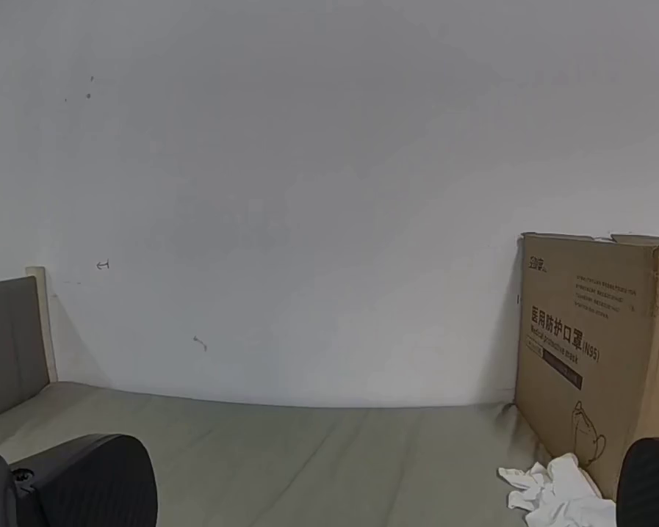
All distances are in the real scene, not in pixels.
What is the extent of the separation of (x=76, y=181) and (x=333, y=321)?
0.938 metres

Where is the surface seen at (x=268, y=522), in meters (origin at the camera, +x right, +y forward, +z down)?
(-0.118, 0.643, 0.451)

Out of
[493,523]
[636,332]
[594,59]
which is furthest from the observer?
[594,59]

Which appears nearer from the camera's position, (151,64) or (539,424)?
(539,424)

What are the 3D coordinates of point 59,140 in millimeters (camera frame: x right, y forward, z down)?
(-924, 1196, -397)

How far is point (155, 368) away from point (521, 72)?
141.5cm

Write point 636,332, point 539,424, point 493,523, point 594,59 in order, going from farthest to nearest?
point 594,59
point 539,424
point 493,523
point 636,332

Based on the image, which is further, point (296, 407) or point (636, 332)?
point (296, 407)

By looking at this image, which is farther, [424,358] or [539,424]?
[424,358]

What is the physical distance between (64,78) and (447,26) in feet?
4.157

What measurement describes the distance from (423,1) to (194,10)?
27.69 inches

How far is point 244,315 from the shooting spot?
3.863ft

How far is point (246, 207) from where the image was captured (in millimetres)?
1149

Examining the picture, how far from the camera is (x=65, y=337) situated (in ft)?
4.108

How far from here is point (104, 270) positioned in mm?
1215

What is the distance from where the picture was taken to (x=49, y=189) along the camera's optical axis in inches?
47.79

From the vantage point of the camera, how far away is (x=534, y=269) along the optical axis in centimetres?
99.2

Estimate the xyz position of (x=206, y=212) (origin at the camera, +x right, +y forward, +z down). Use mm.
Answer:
(-352, 1162, -143)

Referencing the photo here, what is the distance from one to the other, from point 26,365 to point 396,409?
3.800 ft

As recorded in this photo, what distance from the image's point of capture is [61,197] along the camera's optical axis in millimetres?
1211

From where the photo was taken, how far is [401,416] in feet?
3.515

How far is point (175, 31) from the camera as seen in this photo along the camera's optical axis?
1.124 metres

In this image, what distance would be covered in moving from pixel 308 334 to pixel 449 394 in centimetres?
44.3
